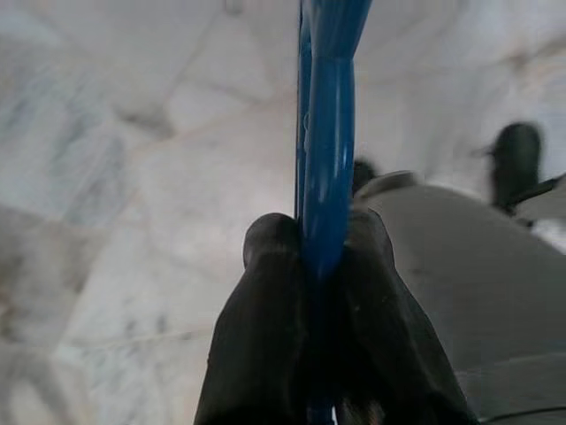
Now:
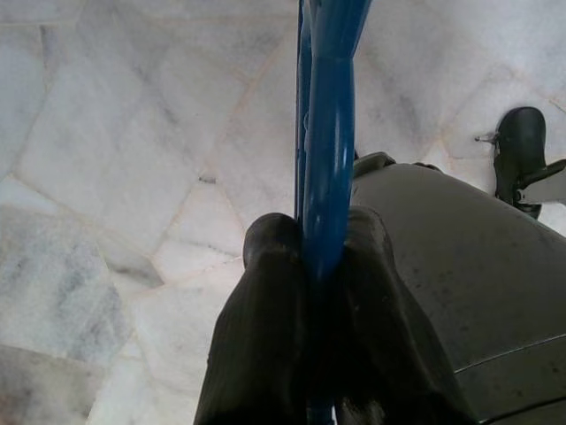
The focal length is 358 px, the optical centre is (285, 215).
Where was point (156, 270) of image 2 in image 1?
[168, 117]
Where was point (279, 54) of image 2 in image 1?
out of view
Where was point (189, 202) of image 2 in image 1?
[212, 34]
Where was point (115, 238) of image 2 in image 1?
[125, 77]
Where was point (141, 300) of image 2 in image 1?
[149, 153]
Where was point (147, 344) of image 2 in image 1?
[151, 207]
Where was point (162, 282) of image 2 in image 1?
[173, 132]
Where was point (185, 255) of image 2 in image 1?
[202, 99]
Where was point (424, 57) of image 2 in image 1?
out of view
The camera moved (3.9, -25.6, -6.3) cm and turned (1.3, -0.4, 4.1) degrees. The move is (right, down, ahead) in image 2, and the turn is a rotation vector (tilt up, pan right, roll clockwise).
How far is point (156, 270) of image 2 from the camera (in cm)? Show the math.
Same point in image 1: (168, 117)
Lens distortion: small
Corrected for the turn = (168, 117) rotated by (-1.3, 0.4, -4.1) degrees = (165, 134)
Disparity in y = 134 - 270 = -136 px
Pixels from centre = 134 - 215 = -81 px
Depth = (focal length × move down - pixels from centre × move ahead) / disparity = (358 × (-25.6) - (-81) × (-6.3)) / (-136) = (-9164.8 - 510.3) / (-136) = -9675.1 / (-136) = 71.1 cm
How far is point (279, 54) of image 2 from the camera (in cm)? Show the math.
Same point in image 1: out of view, so can't triangulate
Depth ≈ 57.5 cm
